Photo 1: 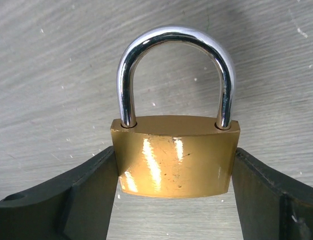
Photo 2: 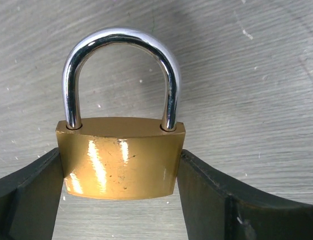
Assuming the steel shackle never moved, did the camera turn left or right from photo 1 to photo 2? right
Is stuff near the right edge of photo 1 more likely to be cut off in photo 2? no
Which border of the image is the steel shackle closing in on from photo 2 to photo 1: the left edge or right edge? right edge
